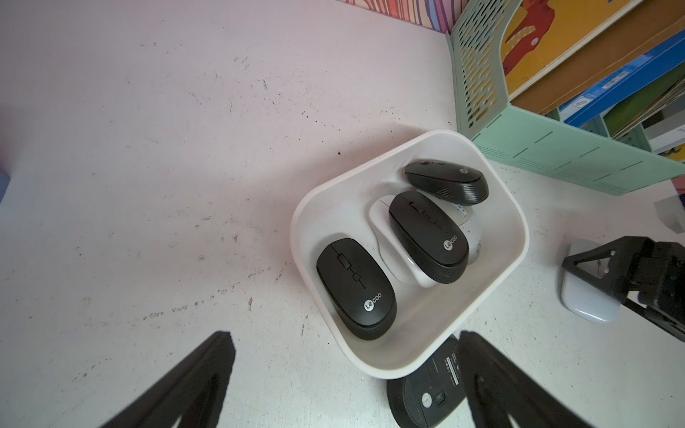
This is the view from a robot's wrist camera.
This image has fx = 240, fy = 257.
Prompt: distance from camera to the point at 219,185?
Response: 26.1 centimeters

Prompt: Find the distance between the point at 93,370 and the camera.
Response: 18.9 centimeters

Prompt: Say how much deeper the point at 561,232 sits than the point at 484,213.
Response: 5.6 centimeters

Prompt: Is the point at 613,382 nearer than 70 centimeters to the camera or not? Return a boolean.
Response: true

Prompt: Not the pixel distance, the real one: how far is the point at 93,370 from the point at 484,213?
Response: 41.2 centimeters

